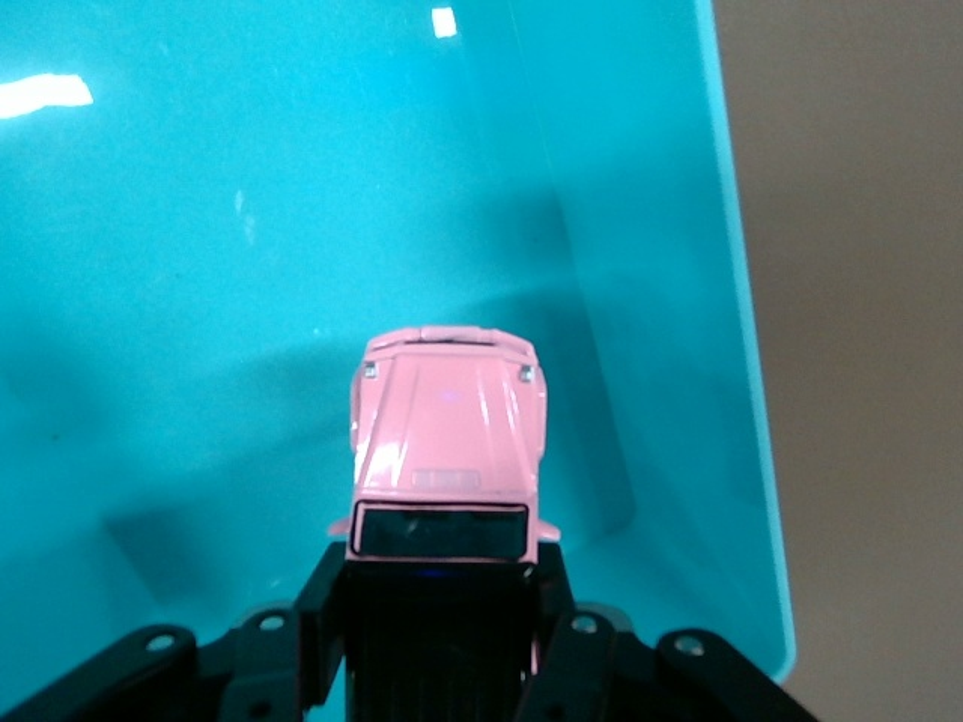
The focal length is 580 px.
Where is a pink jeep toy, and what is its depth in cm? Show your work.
Pixel: (446, 397)
Edge pixels: (444, 327), (444, 560)
Apparent span = 560 - 327 = 233 px
Physical span: about 6.1 cm
Distance from the camera = focal length * physical span / apparent span = 580 * 6.1 / 233 = 15.2 cm
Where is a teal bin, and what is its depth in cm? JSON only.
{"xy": [252, 187], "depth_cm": 21.1}
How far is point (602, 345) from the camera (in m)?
0.260
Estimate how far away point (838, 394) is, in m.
0.318
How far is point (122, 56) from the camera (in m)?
0.190
